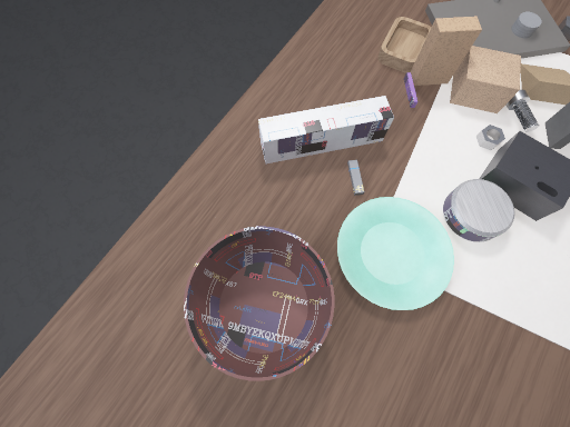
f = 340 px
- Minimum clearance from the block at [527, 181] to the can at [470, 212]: 0.7 cm
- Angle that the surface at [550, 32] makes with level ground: 0°
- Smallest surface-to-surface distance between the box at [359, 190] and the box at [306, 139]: 2.6 cm
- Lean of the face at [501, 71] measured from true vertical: 90°
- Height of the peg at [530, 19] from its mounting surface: 2.1 cm
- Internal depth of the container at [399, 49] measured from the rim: 1.6 cm
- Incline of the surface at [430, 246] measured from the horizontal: 25°
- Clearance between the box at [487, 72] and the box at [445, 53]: 0.7 cm
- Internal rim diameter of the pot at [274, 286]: 15.5 cm
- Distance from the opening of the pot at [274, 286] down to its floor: 8.8 cm
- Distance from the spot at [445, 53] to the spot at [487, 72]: 6.8 cm
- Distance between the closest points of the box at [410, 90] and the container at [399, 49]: 1.3 cm
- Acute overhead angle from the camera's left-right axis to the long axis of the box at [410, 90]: 87°
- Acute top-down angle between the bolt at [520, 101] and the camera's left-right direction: 79°
